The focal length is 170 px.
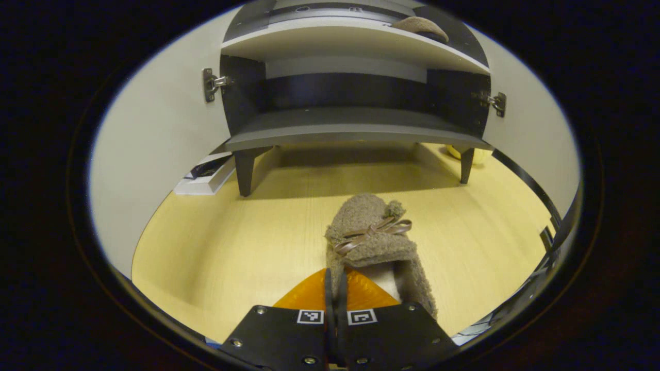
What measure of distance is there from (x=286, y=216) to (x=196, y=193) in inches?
10.00

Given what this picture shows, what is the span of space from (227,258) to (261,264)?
55mm

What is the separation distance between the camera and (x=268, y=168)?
359mm

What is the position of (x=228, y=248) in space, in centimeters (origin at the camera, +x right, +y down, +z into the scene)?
(-14.8, 9.9, 19.3)

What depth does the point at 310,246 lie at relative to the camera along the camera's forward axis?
199 mm

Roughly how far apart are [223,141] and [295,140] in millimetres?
111

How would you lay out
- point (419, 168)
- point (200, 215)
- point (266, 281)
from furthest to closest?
point (419, 168) > point (200, 215) > point (266, 281)

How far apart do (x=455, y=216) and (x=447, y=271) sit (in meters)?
0.116

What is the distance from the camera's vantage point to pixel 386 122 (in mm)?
237

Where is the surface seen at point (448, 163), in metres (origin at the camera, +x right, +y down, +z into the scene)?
(0.313, -0.073, 0.349)

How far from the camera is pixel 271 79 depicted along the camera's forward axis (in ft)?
1.180

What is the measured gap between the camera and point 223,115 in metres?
0.187

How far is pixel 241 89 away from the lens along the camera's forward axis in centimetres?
22.8

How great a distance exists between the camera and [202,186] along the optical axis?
0.922 feet

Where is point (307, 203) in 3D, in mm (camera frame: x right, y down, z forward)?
(-36, 29, 264)

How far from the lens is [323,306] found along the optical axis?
75 mm

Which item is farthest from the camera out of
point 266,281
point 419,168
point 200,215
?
point 419,168

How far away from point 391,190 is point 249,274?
268 millimetres

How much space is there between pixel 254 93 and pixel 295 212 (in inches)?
13.05

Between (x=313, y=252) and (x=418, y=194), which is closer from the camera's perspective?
(x=313, y=252)

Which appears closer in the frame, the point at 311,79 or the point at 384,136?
the point at 384,136

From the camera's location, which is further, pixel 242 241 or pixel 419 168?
pixel 419 168

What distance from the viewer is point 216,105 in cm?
16.3
